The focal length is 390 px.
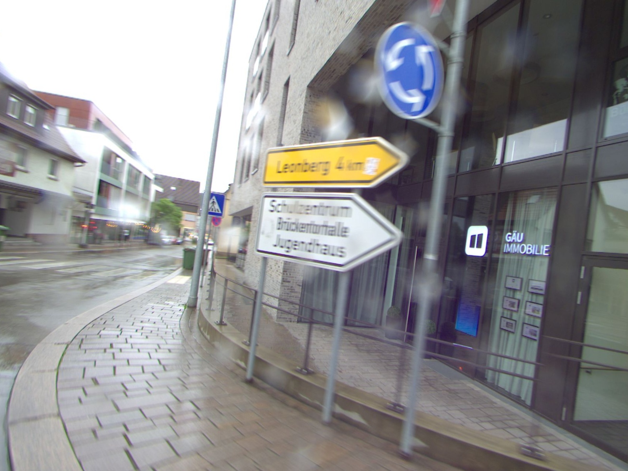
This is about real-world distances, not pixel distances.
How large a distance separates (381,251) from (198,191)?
11149 millimetres

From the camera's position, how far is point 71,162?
87.8ft

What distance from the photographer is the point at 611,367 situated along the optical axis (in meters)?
5.95

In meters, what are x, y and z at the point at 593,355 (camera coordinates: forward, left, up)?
(5.79, -4.24, -1.75)

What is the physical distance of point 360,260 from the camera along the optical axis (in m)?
3.20

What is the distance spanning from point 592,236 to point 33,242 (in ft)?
87.1

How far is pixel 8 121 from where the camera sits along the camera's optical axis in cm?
2023

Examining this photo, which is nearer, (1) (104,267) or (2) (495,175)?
(2) (495,175)

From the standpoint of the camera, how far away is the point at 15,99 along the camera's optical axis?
20.9 meters

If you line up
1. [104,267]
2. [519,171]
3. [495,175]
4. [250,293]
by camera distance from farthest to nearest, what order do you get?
[104,267] → [250,293] → [495,175] → [519,171]

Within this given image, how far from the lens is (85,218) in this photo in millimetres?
33317

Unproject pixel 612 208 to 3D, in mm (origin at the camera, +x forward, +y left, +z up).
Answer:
(5830, -4512, 399)

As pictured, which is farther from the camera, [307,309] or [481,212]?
[481,212]

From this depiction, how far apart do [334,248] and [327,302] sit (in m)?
7.63

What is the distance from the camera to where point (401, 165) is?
9.98ft

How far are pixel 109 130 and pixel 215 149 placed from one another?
3192 cm

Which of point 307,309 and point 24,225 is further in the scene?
point 24,225

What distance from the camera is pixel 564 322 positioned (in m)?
5.76

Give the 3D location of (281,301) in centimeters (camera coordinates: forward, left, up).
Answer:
(1012, 86, -167)

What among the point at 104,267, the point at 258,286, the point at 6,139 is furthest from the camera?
the point at 6,139

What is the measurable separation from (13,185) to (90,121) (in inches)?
552

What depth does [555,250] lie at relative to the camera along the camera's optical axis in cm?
605

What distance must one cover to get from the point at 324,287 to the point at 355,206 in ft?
25.2
